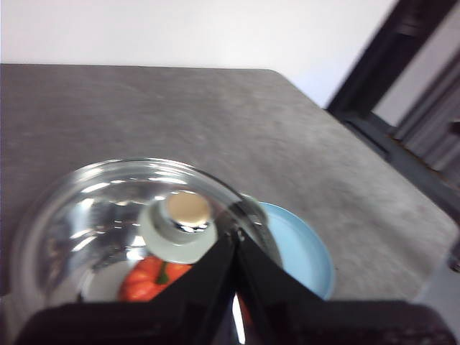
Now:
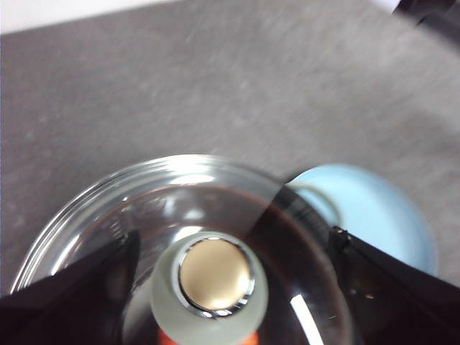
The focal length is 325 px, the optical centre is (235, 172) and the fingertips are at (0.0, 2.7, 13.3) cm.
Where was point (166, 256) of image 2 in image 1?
[151, 206]
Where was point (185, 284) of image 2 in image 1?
[167, 211]
